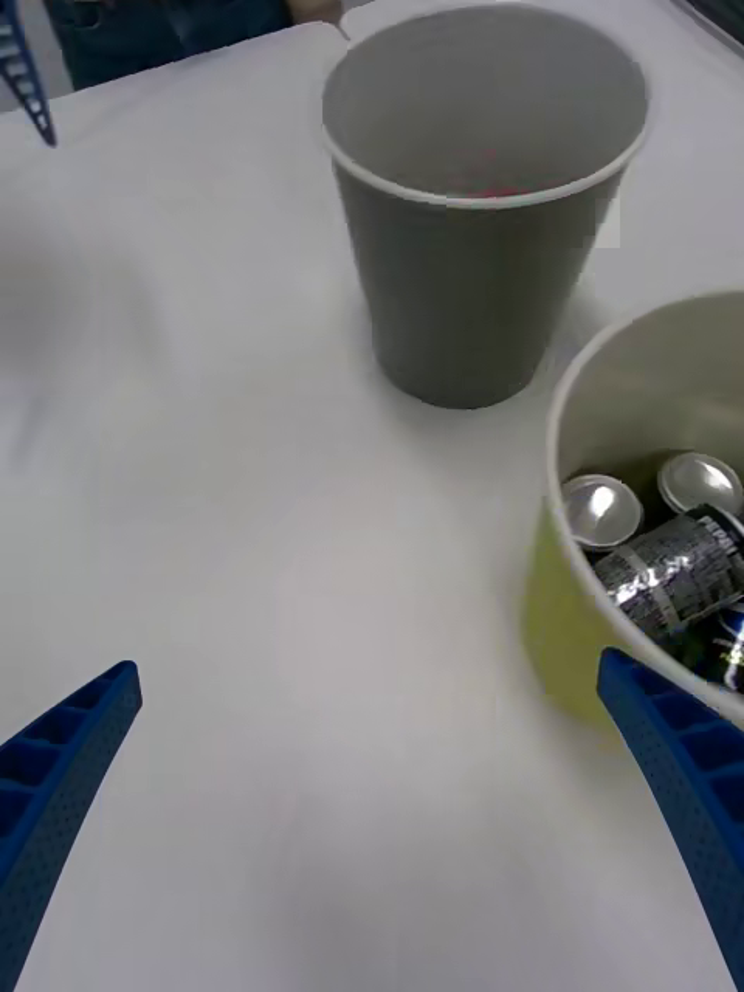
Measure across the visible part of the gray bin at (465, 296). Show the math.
Actual size: about 18.7 cm
Opposite edges: (324, 130), (589, 251)
Size in pixels = sqrt((589 - 324)^2 + (251 - 130)^2) = 291 px
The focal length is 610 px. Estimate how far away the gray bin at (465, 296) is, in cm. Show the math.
Distance = focal length * actual size / size in pixels = 610 * 18.7 / 291 = 39.2 cm
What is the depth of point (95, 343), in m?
0.592
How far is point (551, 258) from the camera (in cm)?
38.0
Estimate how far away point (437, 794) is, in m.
0.401
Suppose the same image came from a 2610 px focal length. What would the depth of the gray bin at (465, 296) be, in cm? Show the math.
Distance = focal length * actual size / size in pixels = 2610 * 18.7 / 291 = 167.7 cm
